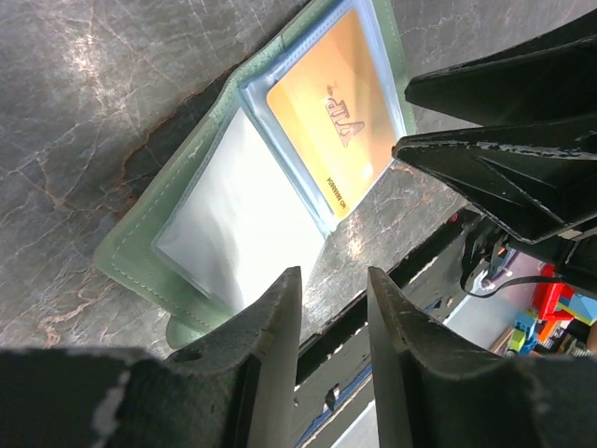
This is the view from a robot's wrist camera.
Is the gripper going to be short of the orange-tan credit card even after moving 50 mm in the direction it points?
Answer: Yes
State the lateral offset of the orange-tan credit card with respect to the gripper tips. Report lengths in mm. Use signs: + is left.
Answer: 3
